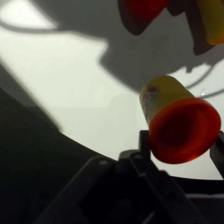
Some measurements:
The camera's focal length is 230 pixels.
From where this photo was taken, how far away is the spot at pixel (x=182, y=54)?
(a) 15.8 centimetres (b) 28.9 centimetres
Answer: b
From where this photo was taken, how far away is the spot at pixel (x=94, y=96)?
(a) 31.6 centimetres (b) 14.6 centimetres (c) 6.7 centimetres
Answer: a
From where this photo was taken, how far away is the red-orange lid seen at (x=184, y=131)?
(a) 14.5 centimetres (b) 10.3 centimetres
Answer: a
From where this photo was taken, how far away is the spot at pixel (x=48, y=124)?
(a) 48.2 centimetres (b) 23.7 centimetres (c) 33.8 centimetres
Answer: c
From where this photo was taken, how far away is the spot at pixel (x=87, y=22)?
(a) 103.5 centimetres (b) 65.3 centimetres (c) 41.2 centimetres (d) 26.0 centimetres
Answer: d
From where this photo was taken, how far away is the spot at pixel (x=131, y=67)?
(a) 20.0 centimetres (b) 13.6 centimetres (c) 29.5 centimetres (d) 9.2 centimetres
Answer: c
